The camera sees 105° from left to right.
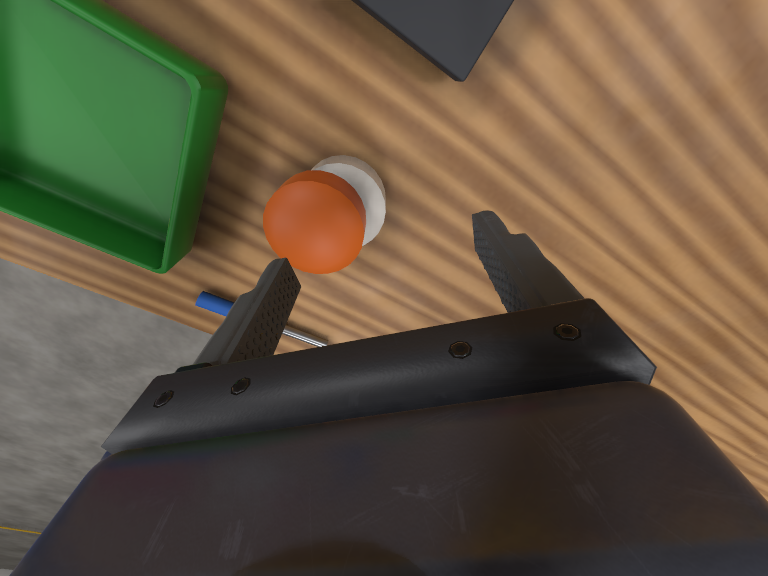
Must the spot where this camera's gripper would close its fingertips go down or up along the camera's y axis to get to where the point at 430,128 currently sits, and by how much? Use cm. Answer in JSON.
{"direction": "up", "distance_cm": 10.8}

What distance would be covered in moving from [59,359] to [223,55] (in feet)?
7.17

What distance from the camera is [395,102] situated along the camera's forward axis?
0.23 m

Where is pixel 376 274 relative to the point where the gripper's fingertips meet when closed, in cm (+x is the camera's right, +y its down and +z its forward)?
(-0.6, 0.4, 16.1)

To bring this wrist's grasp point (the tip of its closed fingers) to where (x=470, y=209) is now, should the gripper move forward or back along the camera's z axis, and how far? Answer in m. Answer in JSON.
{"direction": "forward", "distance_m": 0.119}

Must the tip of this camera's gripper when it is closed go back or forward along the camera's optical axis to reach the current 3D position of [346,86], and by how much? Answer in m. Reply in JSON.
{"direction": "forward", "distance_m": 0.065}

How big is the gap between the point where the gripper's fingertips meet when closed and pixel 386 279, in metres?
0.17

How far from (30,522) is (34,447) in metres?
1.93

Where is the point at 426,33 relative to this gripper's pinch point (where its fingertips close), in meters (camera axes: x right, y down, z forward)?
(0.027, -0.131, 0.019)

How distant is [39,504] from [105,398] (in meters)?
2.28

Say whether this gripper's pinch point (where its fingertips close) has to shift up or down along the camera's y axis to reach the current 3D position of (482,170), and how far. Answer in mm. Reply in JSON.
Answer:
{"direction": "up", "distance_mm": 82}

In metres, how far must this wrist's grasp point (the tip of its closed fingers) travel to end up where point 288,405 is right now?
0.10

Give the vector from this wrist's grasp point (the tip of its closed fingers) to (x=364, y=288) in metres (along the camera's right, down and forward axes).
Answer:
(-0.019, 0.019, 0.172)

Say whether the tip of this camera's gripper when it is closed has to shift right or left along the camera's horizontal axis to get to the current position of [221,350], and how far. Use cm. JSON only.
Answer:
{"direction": "left", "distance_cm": 5.4}

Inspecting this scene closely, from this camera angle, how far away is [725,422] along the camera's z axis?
1.549ft

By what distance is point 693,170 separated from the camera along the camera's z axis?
0.826ft

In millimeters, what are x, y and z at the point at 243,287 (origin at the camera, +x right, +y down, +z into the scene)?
(-155, -1, 328)

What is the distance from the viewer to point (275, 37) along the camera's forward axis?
0.20 meters

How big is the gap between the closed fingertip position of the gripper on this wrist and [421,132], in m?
0.14

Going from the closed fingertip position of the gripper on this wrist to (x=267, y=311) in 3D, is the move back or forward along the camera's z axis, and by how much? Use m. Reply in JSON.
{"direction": "back", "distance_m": 0.027}
